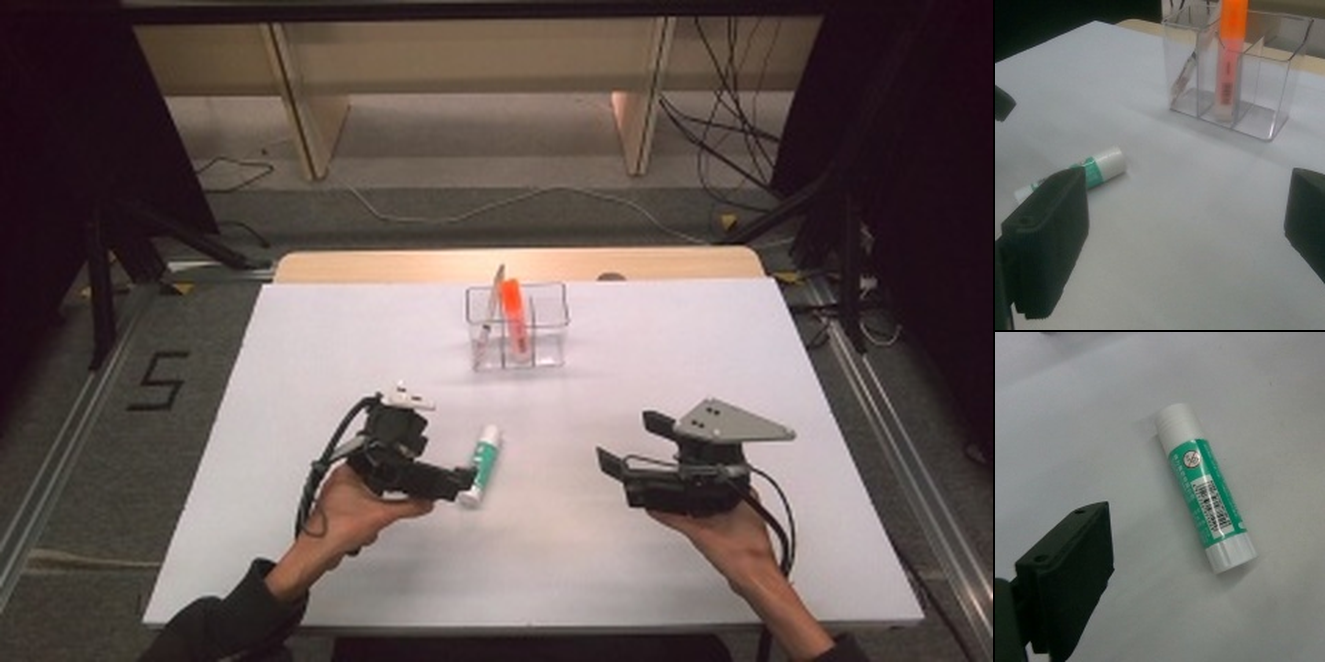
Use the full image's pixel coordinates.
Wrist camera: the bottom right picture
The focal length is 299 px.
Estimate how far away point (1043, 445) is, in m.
0.170
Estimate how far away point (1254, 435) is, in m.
0.203
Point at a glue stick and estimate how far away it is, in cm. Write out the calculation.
Pixel: (1206, 489)
Edge pixels: (1169, 405), (1236, 565)
Span in pixels = sqrt((1236 - 1169)^2 + (565 - 405)^2) = 173 px
Actual span: about 9.5 cm
Depth = focal length * actual span / span in pixels = 299 * 9.5 / 173 = 16.4 cm
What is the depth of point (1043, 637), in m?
0.064
